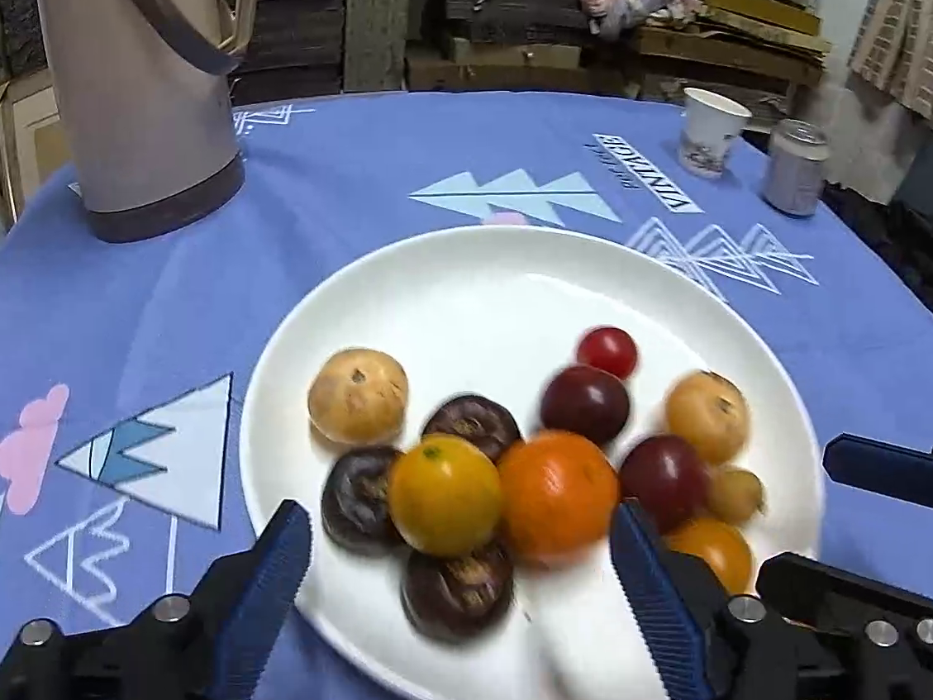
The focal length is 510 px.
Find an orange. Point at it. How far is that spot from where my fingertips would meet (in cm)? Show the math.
Where the fingertips would meet: at (460, 507), depth ≈ 13.1 cm
Orange: at (559, 490), depth ≈ 16.3 cm
Ahead = object depth - fingertip depth = 16.3 - 13.1 = 3.2 cm
Right of the fingertips ≈ 3.2 cm
Down from the fingertips ≈ 0.3 cm
Distance = √(ahead² + right² + down²) = √(3.2² + 3.2² + 0.3²) = 4.5 cm
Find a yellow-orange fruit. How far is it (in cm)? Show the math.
Location: (445, 494)
Edges: (399, 533), (492, 463)
Span in the image = √((492 - 399)² + (533 - 463)²) = 116 px
Physical span ≈ 3.6 cm
Depth = focal length · physical span / span in the image = 510 · 3.6 / 116 = 15.8 cm
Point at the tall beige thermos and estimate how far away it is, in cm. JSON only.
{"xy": [145, 35], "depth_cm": 24.1}
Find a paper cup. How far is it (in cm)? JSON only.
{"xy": [711, 130], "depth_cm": 42.8}
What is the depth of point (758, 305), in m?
0.32
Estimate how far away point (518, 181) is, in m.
0.41
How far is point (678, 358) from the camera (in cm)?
26.3
